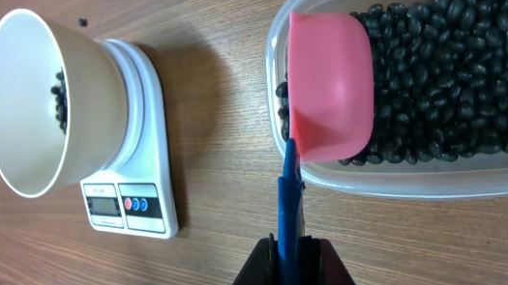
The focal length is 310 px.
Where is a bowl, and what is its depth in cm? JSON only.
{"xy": [44, 159], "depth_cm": 33.2}
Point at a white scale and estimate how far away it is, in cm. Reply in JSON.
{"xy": [127, 189], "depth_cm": 34.3}
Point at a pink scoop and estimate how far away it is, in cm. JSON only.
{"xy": [329, 49], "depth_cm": 13.1}
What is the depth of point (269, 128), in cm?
27.5
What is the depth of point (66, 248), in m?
0.461
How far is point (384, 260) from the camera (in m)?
0.233
